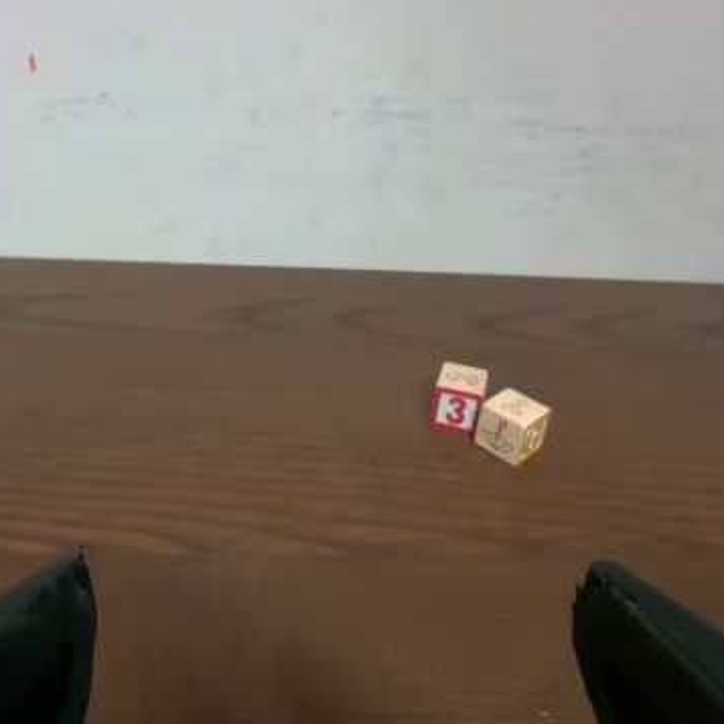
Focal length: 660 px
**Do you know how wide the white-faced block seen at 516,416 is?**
1.6 inches

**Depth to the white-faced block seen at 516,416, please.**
15.0 inches

